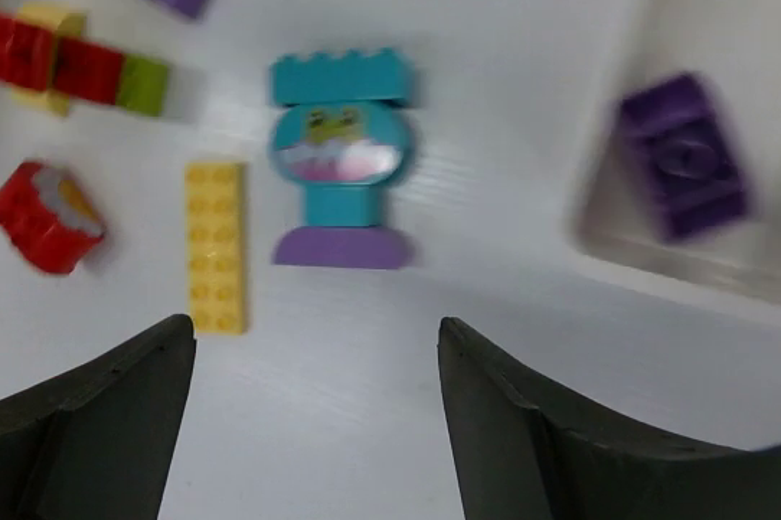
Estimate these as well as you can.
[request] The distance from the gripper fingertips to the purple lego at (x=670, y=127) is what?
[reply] ~158 mm
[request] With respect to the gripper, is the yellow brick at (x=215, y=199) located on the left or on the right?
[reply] left
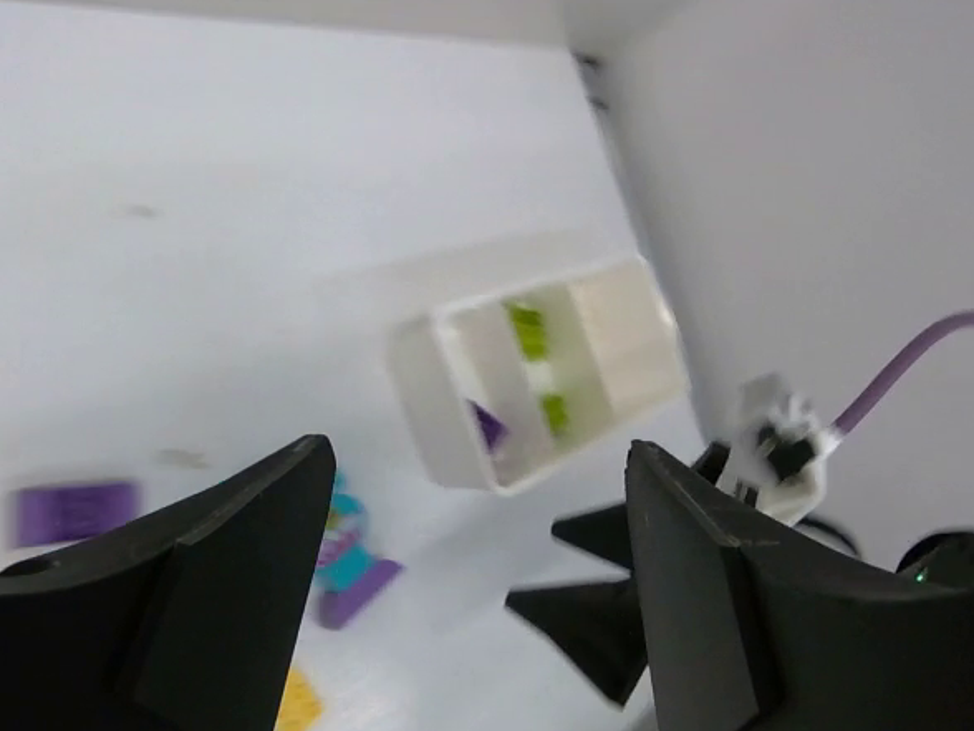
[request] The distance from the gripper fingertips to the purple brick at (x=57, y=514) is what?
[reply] ~320 mm
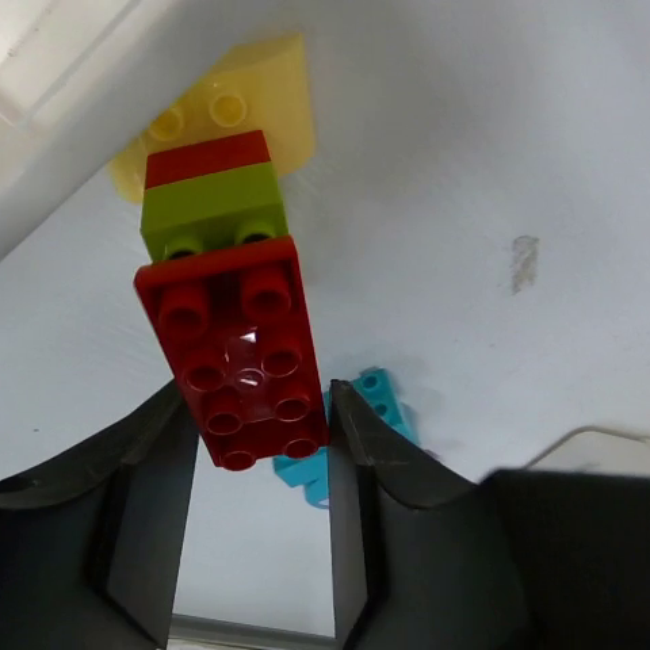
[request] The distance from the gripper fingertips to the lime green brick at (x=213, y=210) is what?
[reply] ~60 mm
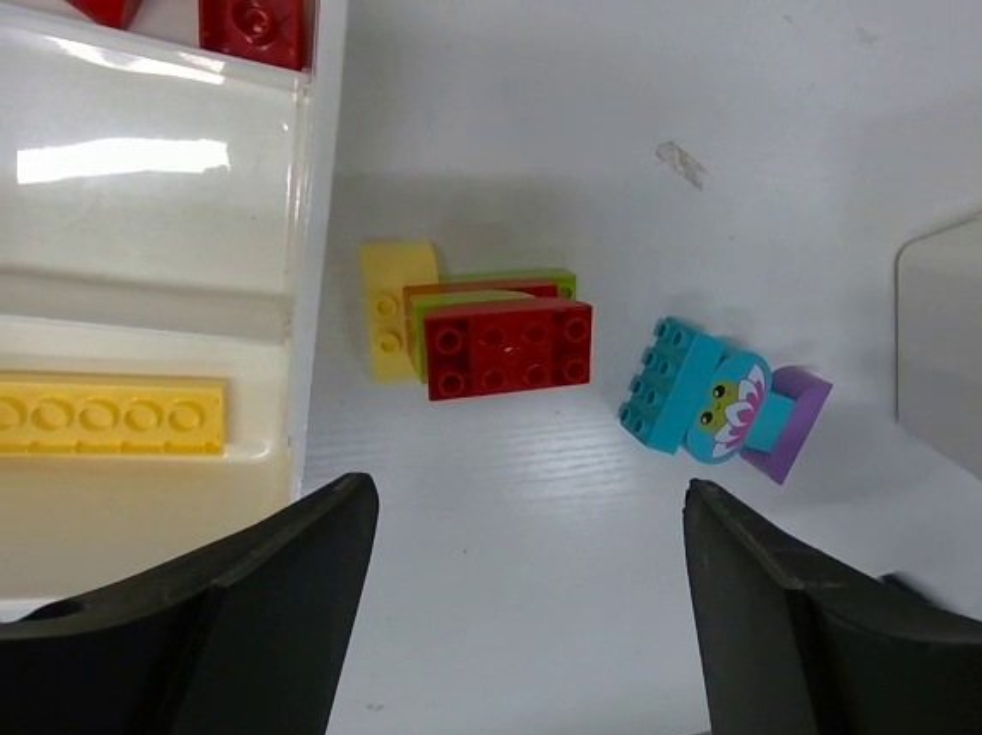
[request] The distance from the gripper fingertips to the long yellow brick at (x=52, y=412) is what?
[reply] ~227 mm
